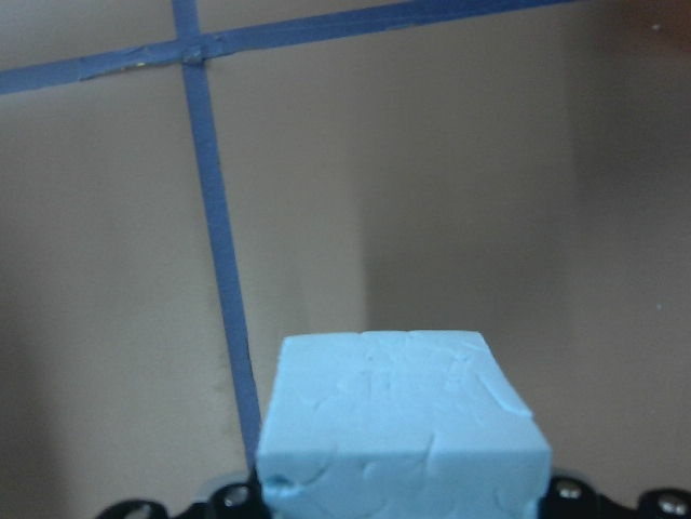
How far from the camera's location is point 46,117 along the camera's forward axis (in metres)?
0.217

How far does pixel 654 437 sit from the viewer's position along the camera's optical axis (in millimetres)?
218

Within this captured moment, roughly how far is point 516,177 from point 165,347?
17.0 cm

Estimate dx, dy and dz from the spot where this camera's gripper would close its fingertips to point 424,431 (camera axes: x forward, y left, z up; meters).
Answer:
(-0.055, -0.004, 0.022)

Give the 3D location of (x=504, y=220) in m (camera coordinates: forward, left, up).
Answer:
(0.211, -0.066, 0.017)

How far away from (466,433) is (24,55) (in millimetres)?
233

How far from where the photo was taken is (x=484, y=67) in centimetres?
20.4

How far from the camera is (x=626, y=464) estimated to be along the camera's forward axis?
221 mm

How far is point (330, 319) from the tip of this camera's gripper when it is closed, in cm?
7.1

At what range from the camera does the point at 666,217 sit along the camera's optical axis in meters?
0.207

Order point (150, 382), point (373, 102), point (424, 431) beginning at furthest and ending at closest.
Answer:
point (150, 382) > point (373, 102) > point (424, 431)

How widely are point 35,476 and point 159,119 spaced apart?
0.180m

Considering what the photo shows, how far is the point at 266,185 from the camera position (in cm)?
21.5

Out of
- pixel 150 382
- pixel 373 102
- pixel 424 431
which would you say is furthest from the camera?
pixel 150 382

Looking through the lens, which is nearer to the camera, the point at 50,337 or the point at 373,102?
the point at 373,102

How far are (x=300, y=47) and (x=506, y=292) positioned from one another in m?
0.134

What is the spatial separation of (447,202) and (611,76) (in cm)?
8.2

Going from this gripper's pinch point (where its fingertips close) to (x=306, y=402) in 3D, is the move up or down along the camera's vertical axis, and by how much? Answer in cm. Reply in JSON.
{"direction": "up", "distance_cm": 2.5}

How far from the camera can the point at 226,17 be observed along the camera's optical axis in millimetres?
208

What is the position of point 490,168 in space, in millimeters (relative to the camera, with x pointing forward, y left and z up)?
(209, -59, 38)

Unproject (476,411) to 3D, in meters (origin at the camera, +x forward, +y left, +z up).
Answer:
(0.112, -0.029, -0.034)

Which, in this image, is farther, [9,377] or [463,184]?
[9,377]

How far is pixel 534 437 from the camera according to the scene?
10.3cm

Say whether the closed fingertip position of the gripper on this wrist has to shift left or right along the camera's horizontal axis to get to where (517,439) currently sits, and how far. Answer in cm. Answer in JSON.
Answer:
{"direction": "right", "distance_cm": 2.3}

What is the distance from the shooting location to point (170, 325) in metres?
0.226

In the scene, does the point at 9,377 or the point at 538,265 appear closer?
the point at 538,265

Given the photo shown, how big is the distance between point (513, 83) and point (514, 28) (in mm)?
21
